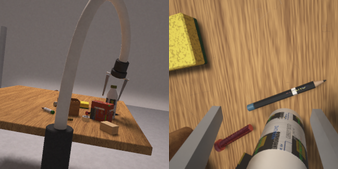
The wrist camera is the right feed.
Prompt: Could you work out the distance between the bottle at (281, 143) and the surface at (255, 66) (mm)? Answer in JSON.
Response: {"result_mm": 115}

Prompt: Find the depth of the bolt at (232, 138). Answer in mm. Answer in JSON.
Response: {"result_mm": 219}

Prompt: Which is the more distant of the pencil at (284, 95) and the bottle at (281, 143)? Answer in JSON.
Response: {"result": "pencil"}

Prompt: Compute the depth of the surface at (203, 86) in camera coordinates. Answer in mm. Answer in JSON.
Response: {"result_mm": 232}

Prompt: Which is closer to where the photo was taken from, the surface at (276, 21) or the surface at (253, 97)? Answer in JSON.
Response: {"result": "surface at (276, 21)"}

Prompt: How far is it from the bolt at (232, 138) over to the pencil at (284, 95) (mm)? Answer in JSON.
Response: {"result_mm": 109}

